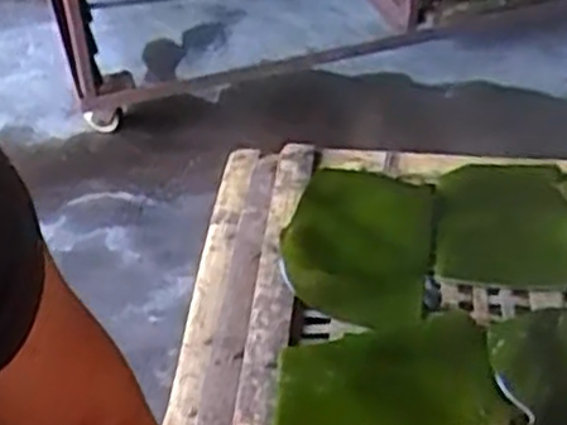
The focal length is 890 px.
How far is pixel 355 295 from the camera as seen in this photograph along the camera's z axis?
2.560 feet

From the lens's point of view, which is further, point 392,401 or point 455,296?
point 455,296

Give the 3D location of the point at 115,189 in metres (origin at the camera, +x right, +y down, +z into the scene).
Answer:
(-0.455, -0.061, 2.374)

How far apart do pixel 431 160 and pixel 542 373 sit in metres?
0.284

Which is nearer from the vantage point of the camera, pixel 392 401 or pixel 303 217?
pixel 392 401

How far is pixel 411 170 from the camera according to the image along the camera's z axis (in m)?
0.923

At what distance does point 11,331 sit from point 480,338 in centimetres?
50.8

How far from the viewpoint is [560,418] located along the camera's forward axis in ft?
2.324

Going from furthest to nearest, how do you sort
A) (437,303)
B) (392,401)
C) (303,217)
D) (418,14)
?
(418,14), (303,217), (437,303), (392,401)

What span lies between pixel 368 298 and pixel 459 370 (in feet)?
0.344

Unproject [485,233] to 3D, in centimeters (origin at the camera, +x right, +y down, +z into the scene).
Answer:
(18.5, 1.9, 85.5)

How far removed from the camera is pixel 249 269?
0.837 metres

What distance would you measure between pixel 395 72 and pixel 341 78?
18.5 centimetres

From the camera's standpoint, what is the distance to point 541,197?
34.22 inches

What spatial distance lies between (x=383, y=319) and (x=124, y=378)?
39.7 cm

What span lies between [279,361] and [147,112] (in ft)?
6.788

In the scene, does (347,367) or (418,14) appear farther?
(418,14)

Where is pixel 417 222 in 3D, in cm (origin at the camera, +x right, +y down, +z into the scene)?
(12.5, 0.9, 86.6)

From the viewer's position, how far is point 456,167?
92.0cm

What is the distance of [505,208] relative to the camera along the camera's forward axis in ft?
2.871

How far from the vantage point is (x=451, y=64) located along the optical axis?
2.883 m

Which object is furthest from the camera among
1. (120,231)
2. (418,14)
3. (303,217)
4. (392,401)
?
(418,14)

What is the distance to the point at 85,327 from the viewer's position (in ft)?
1.241
